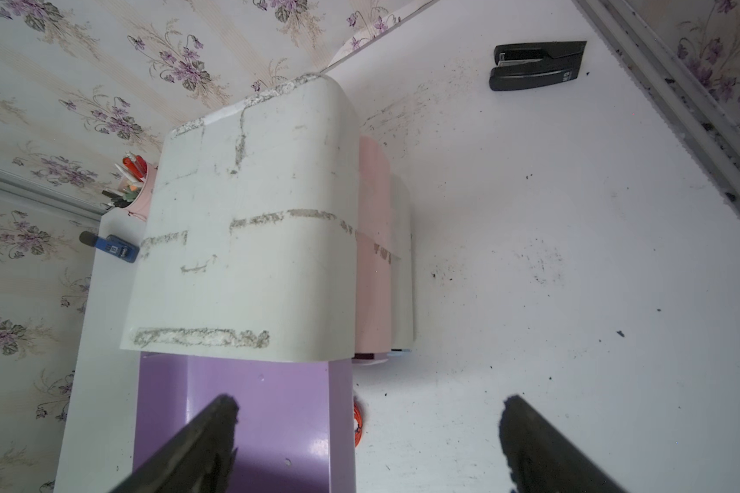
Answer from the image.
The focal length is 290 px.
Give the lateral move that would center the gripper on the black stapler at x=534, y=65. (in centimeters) right: 21.2 cm
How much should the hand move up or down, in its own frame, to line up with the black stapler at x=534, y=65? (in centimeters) up: 11.3 cm
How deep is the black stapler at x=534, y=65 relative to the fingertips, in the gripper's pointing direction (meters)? ~0.361 m
